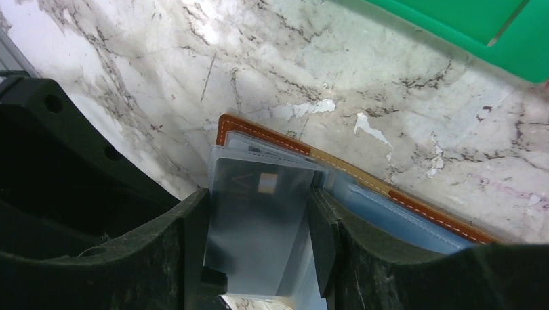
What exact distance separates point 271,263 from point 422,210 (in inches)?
3.30

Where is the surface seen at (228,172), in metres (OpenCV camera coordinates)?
(-0.022, 0.009, 0.143)

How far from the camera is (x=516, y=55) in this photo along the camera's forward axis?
7.1cm

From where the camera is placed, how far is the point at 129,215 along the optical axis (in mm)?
154

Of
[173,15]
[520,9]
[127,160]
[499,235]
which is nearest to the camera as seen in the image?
[520,9]

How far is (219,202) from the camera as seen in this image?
0.489ft

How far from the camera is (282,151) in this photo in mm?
151

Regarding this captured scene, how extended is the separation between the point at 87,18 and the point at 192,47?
12.5 centimetres

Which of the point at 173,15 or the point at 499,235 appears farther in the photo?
the point at 173,15

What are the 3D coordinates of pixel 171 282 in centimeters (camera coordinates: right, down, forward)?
(-3.2, 3.9, 8.9)

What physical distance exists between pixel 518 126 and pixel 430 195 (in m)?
0.040

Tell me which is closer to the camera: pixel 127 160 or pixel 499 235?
pixel 499 235

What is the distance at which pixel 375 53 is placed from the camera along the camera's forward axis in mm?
122

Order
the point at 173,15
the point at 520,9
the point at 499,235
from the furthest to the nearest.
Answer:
the point at 173,15 → the point at 499,235 → the point at 520,9

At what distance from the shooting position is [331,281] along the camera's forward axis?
0.102 meters

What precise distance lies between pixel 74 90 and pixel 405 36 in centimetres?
29.0

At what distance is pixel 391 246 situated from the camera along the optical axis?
0.074 meters

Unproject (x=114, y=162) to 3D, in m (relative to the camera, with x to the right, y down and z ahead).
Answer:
(-0.077, 0.003, 0.141)

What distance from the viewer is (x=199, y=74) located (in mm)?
181

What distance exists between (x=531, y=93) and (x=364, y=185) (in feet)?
0.224

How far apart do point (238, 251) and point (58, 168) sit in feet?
0.311

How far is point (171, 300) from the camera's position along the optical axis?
0.089m
